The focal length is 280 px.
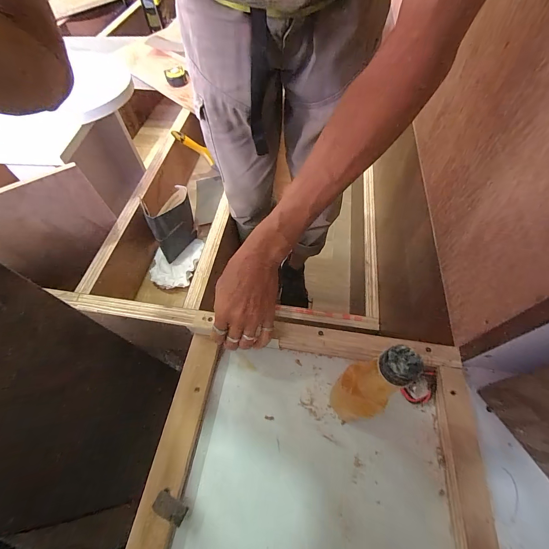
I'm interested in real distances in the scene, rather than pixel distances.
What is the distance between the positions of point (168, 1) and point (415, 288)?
6.280 feet

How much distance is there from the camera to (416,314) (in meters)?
0.58

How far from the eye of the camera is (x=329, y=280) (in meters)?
1.14

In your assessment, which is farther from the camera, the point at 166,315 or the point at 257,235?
the point at 166,315

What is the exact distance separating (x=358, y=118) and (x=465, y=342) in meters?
0.33

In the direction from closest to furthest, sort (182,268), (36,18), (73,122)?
1. (36,18)
2. (182,268)
3. (73,122)

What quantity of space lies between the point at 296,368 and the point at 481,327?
0.25 meters

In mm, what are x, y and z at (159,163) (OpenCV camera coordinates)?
(-335, -324, 828)

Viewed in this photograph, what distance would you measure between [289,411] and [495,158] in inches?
17.31

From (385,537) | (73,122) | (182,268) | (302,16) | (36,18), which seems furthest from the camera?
(73,122)

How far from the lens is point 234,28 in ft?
1.29

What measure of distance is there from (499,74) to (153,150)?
1.16 metres

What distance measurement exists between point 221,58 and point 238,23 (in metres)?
0.05

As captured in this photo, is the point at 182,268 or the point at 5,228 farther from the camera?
the point at 182,268

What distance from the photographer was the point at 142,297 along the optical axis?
0.77m

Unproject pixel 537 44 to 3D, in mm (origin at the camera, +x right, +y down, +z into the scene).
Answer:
(306, -268, 331)

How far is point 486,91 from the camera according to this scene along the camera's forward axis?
420mm

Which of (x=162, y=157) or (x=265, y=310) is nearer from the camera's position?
(x=265, y=310)

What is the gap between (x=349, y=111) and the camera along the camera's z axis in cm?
28.5

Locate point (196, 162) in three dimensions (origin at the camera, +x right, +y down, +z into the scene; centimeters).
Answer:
(-28.8, -41.8, 105.6)

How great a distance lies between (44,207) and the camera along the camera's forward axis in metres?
0.58

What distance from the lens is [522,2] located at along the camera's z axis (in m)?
0.36

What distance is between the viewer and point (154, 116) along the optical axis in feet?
4.01
